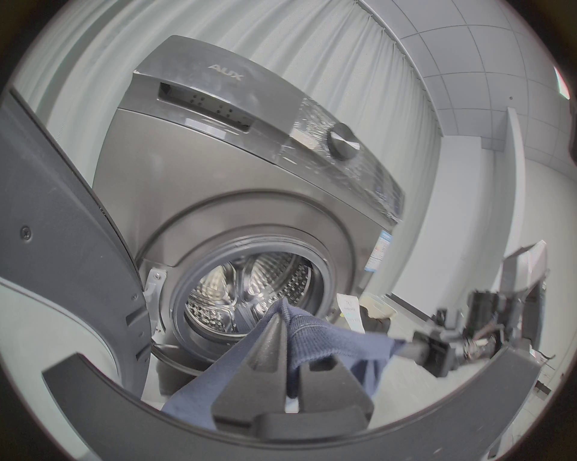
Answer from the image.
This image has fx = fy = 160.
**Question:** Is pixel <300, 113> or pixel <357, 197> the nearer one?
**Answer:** Pixel <300, 113>.

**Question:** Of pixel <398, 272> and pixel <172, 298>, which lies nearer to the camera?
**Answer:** Pixel <172, 298>.

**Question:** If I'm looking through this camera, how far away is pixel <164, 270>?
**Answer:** 0.179m.

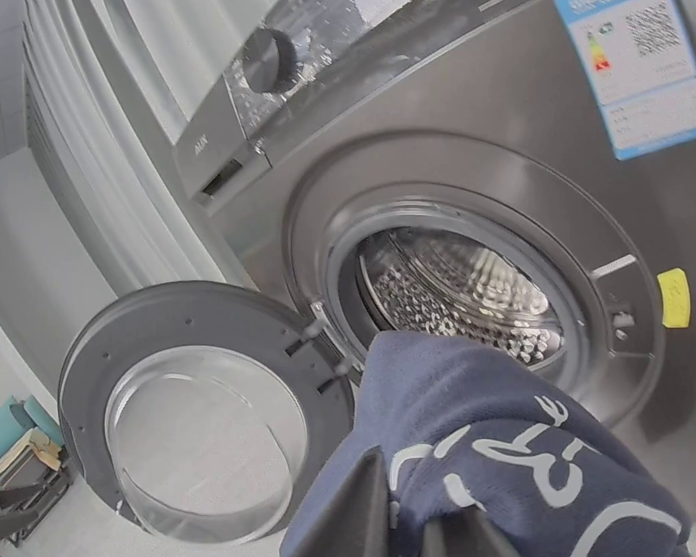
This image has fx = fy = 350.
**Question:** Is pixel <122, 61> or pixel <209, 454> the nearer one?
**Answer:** Pixel <209, 454>.

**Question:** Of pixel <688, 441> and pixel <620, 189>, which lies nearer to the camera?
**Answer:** Pixel <620, 189>.

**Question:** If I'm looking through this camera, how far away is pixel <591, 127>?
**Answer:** 0.182m.

